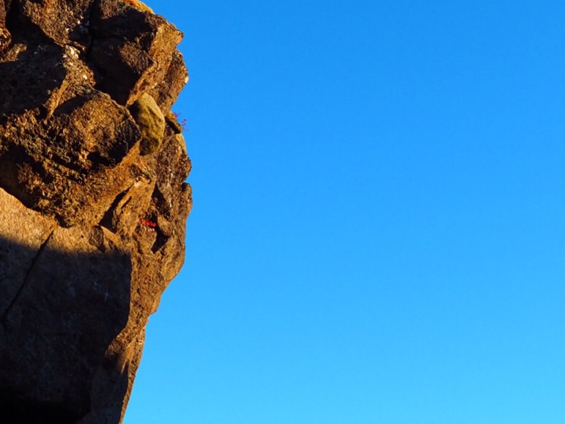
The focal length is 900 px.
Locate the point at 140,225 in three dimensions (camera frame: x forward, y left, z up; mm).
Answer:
(28820, 4440, -470)

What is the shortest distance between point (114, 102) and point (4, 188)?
152 inches

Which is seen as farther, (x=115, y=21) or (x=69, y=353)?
(x=115, y=21)

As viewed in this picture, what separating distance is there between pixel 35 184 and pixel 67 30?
5041 mm

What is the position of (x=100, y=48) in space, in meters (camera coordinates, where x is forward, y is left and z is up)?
(27.00, 5.22, 4.68)

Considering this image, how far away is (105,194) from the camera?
25773 millimetres

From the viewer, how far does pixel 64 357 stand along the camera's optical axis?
22.8m

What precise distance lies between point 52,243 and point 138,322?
6.29 m

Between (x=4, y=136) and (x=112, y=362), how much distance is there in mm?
7831

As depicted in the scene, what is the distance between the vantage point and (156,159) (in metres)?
29.7

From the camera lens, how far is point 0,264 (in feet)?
74.0

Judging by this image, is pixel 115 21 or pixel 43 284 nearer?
pixel 43 284

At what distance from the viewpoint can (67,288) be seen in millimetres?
23732

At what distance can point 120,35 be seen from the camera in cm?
2719

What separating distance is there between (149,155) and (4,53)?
5.23 meters

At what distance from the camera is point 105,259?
25.1 metres

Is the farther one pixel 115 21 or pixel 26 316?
pixel 115 21

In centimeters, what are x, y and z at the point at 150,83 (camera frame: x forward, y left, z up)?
(2847, 401, 388)

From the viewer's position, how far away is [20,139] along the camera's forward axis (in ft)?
77.9

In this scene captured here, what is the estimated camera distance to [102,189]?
25518 millimetres

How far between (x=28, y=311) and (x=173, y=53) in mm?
10655
